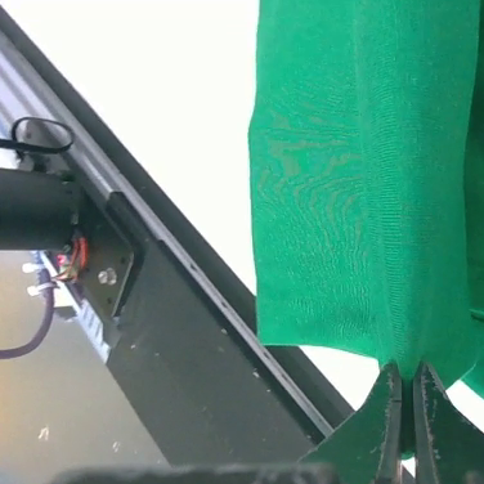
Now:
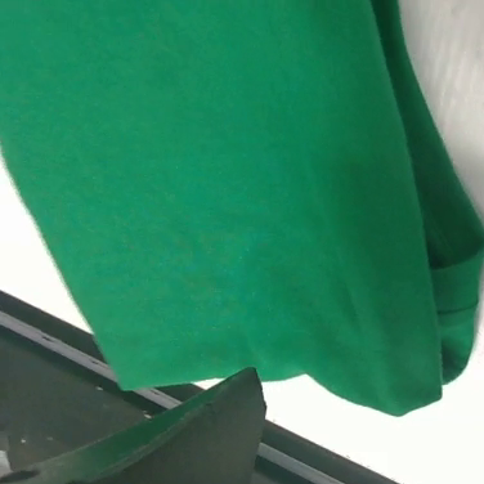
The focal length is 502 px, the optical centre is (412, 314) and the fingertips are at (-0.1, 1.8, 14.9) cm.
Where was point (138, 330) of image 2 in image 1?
[291, 284]
